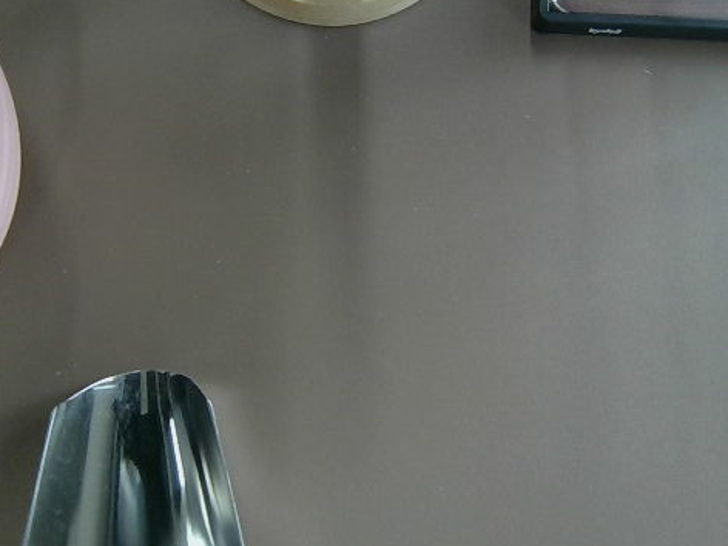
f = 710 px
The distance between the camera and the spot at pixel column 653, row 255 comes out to 339 mm.
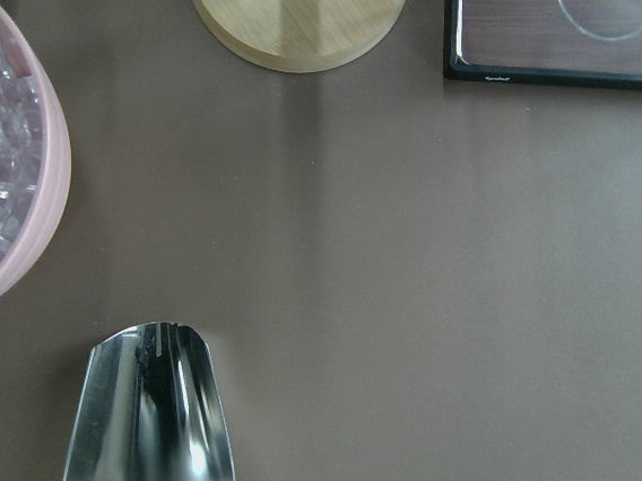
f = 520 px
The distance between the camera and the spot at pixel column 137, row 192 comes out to 336 mm.
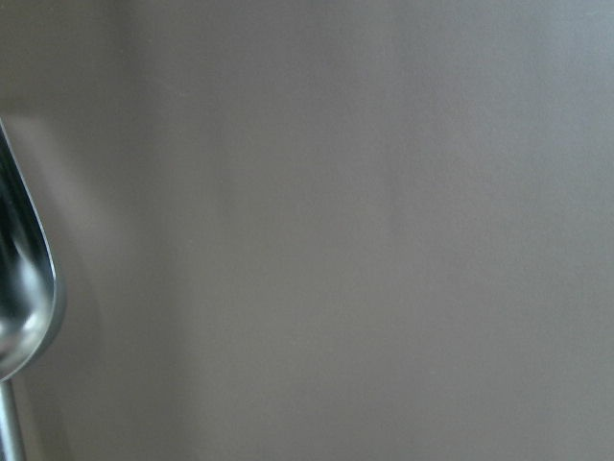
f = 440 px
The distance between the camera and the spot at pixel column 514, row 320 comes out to 287 mm.
